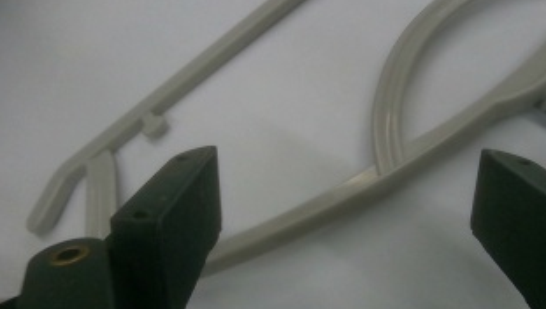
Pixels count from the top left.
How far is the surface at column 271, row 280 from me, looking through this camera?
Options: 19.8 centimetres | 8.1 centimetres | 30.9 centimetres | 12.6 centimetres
12.6 centimetres
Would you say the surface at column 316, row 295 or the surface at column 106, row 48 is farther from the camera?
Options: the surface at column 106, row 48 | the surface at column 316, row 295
the surface at column 106, row 48
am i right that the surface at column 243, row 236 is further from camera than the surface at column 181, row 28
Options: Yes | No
No
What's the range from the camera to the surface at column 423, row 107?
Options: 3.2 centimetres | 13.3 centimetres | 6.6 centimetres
13.3 centimetres
